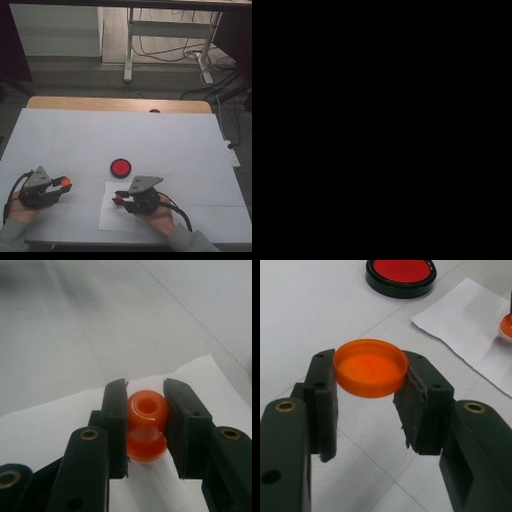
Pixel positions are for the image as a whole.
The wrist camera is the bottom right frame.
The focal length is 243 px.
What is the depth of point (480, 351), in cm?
19.5
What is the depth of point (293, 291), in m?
0.228
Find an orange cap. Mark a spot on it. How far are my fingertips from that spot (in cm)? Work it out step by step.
Where the fingertips would meet: at (361, 383), depth ~ 10.8 cm
Orange cap: at (371, 367), depth ~ 9.8 cm
Forward = object depth - fingertip depth = 9.8 - 10.8 = -1.0 cm
Right of the fingertips ~ 0.4 cm
Down from the fingertips ~ -0.6 cm
Total distance = sqrt(forward**2 + right**2 + down**2) = sqrt((-1.0)**2 + 0.4**2 + (-0.6)**2) = 1.2 cm
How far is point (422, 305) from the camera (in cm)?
22.6
